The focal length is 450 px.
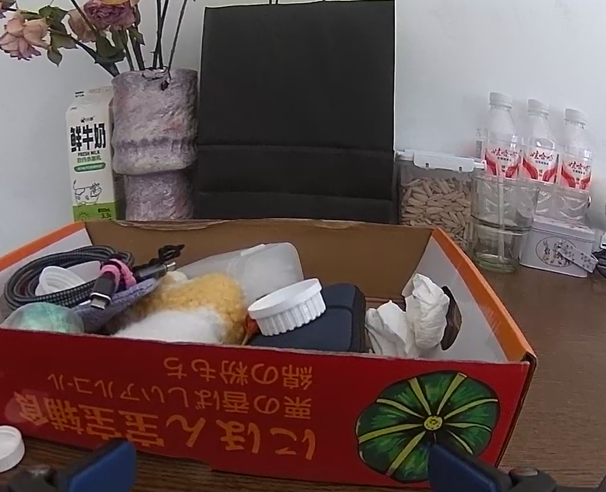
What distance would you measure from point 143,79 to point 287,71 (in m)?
0.192

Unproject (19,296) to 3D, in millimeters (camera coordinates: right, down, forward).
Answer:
(-177, 24, 241)

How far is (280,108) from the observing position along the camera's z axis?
562 mm

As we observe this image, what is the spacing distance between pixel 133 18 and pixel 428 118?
0.434 m

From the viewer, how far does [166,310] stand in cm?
23.8

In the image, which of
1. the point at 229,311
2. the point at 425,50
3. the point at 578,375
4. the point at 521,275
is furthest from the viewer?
the point at 425,50

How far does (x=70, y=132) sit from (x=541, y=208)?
0.711 meters

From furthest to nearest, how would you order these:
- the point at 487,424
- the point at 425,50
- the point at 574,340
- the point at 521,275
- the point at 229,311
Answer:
the point at 425,50, the point at 521,275, the point at 574,340, the point at 229,311, the point at 487,424

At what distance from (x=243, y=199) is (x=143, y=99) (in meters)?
0.200

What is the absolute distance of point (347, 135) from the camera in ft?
1.814

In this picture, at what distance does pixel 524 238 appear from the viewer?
50.9 centimetres

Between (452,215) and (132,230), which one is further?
(452,215)

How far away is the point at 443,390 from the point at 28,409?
199mm

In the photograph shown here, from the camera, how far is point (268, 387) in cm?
16.6

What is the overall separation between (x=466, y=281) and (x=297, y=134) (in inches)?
14.17

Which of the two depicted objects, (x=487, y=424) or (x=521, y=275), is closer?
(x=487, y=424)

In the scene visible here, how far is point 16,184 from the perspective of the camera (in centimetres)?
76.4

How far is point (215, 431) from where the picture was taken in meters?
0.176

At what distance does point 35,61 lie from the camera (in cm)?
69.6

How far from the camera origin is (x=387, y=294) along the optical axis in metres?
0.392

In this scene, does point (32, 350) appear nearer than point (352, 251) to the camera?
Yes

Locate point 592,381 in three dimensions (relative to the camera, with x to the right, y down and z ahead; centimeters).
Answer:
(21.6, 8.9, 27.1)

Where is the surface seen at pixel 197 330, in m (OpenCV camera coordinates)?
(-0.056, 0.043, 0.228)
